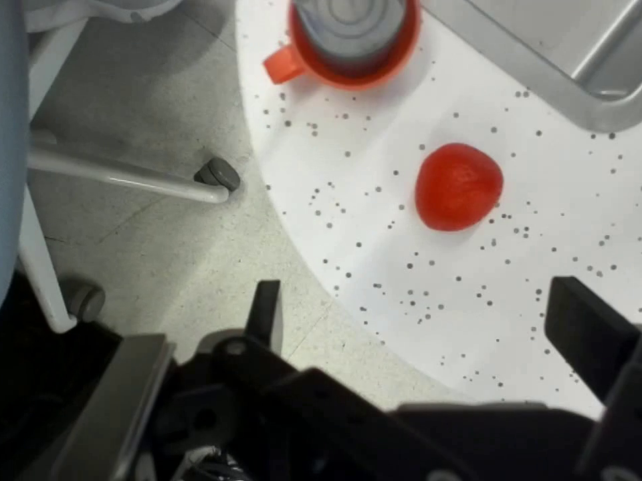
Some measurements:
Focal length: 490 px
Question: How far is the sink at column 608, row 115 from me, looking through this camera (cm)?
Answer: 24.2 cm

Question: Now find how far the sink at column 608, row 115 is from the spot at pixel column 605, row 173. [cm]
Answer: 3.0 cm

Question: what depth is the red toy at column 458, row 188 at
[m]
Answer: 0.243 m

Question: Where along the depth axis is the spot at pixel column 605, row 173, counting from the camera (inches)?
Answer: 10.0 in

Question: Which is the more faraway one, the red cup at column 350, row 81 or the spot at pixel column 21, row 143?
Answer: the spot at pixel column 21, row 143

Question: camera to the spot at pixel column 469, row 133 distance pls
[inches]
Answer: 10.1 in

